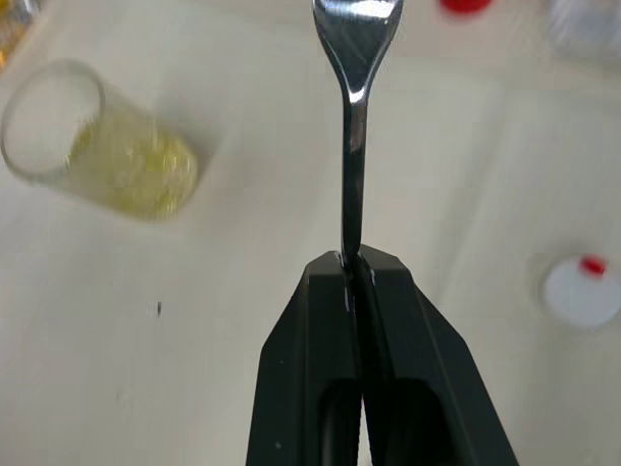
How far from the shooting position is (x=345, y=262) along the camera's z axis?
0.090 metres

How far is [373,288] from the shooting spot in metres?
0.073

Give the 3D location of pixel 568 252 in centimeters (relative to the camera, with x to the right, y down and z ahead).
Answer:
(14.7, 1.1, 22.6)

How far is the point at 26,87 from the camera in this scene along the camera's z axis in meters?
0.217

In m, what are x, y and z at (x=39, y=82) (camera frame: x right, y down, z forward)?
(-0.151, -0.084, 0.218)

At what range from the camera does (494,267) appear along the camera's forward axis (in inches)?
9.27

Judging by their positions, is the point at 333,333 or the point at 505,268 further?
the point at 505,268

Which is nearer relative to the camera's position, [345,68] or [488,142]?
[345,68]

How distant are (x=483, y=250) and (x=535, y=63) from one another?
12.5 cm

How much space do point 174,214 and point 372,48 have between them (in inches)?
9.01

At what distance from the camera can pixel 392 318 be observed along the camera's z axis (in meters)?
0.067

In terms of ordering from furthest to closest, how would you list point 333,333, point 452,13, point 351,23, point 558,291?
point 452,13, point 558,291, point 351,23, point 333,333

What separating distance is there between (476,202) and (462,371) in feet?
0.676

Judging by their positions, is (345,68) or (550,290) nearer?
(345,68)

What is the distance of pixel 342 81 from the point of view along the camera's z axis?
93mm

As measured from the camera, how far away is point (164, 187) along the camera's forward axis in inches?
10.27

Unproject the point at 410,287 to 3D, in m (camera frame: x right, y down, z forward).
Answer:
(0.018, 0.010, 0.073)

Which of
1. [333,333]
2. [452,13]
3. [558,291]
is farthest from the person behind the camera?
[452,13]

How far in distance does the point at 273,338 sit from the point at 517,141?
0.783ft

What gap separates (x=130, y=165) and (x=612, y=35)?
27.7cm

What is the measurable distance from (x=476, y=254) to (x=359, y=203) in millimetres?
173

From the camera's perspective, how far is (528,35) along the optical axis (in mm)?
254

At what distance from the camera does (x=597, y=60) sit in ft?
0.786
